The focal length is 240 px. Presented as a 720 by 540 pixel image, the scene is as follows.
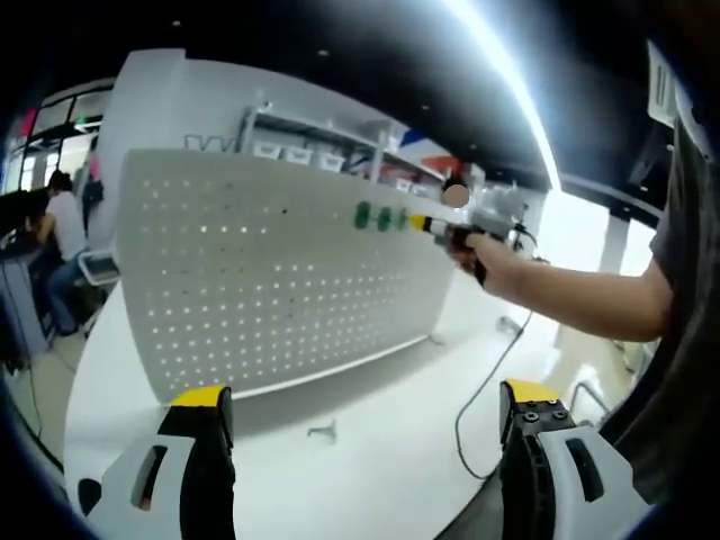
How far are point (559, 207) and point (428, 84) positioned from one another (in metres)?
3.77

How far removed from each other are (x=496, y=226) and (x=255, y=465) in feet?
1.55

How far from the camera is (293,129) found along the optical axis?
2184 mm

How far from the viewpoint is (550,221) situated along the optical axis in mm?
3792

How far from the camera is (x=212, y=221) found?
9.11 inches

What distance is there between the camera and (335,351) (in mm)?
448

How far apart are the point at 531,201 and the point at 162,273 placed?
570.5 centimetres

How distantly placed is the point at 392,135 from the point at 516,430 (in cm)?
319.4

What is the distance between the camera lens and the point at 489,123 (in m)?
2.62

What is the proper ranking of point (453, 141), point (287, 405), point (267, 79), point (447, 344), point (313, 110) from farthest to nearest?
point (453, 141)
point (313, 110)
point (267, 79)
point (447, 344)
point (287, 405)

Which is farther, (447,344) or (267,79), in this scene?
(267,79)

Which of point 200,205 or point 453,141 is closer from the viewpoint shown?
point 200,205

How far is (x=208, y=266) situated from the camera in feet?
0.81

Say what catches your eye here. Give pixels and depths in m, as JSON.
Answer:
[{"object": "white table", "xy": [383, 473], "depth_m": 0.256}]

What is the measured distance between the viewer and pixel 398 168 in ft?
10.96

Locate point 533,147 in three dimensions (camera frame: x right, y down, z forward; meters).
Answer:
(2.835, -2.109, 2.796)

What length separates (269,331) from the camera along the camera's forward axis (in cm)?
33.5

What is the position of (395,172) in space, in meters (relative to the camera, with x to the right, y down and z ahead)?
(0.485, -1.538, 3.353)
